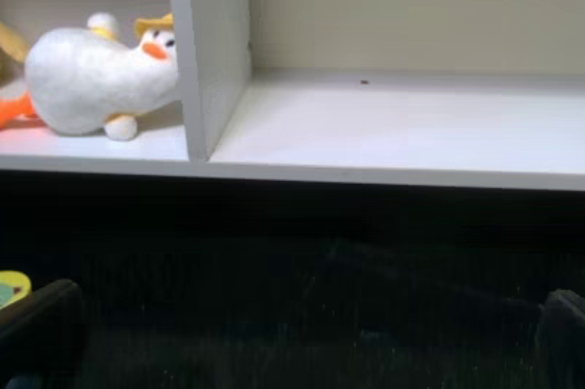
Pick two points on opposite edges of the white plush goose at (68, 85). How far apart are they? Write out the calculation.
True span ≈ 7.8 cm
Endpoints: (67, 133), (70, 28)
Span in pixels = √((70 − 67)² + (133 − 28)²) = 105 px
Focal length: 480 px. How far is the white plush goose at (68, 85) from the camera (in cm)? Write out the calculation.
Distance = focal length × true span / span in pixels = 480 × 7.8 / 105 = 35.7 cm
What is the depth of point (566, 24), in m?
0.46
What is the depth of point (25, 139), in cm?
34.3
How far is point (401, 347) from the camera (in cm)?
29.4
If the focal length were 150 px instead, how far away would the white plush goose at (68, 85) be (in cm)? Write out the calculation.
Distance = focal length × true span / span in pixels = 150 × 7.8 / 105 = 11.1 cm
